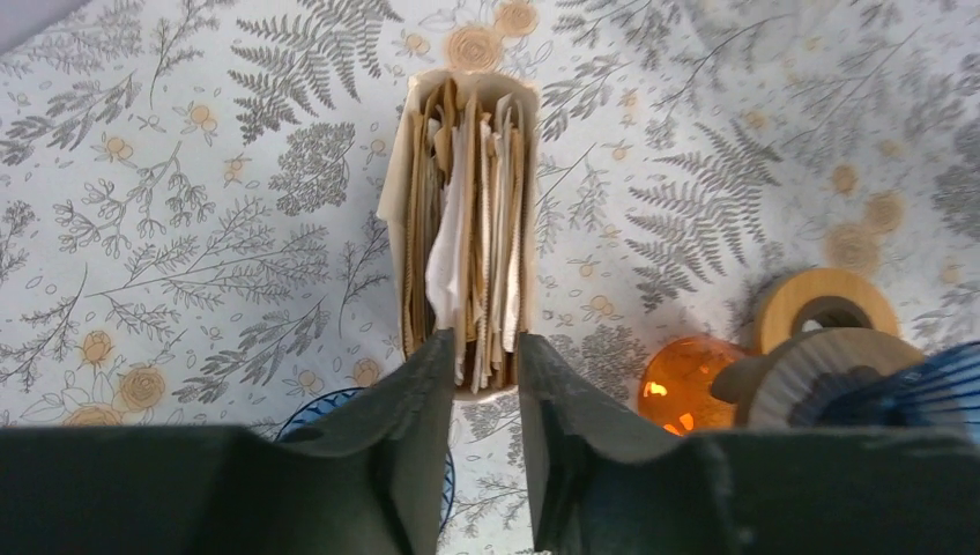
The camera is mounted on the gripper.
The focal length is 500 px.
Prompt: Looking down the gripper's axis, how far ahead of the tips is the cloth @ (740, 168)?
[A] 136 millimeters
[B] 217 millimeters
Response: [B] 217 millimeters

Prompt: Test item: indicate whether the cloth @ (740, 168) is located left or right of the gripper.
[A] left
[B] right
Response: [B] right

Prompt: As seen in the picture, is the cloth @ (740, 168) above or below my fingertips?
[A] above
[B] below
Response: [A] above

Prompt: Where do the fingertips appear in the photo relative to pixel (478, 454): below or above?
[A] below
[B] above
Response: [B] above

